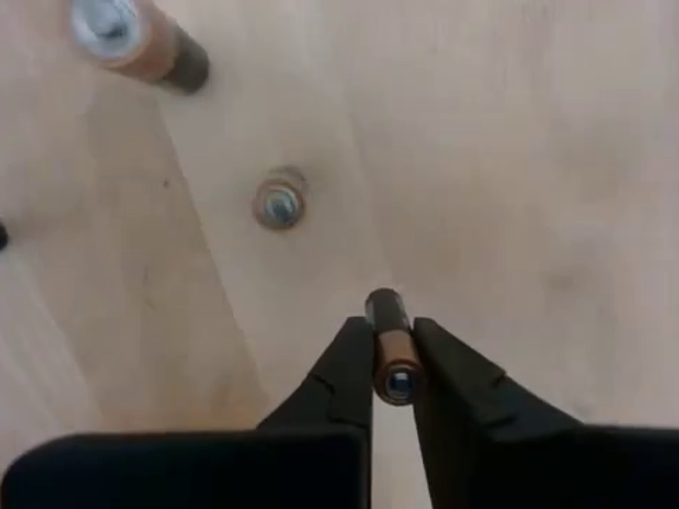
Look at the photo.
Operator: Tell me the distance from the camera to the point at (374, 362).
Robot: 83 millimetres
Operator: Distance of the point at (324, 238) from camera < 200 millimetres? Yes or no?
Robot: yes
Operator: Depth estimate for the point at (309, 23), please.
Robot: 116 millimetres
Operator: Length of the straight line joining the point at (374, 362) and the point at (570, 262)?
Robot: 87 millimetres
Operator: Tell me if the point at (4, 118) is farther away than the point at (570, 262). Yes or no?
Robot: no
Operator: what is distance of the point at (529, 256) to the camera
Robot: 136 millimetres
Operator: For this image, determine the depth of the point at (599, 123).
Robot: 128 millimetres
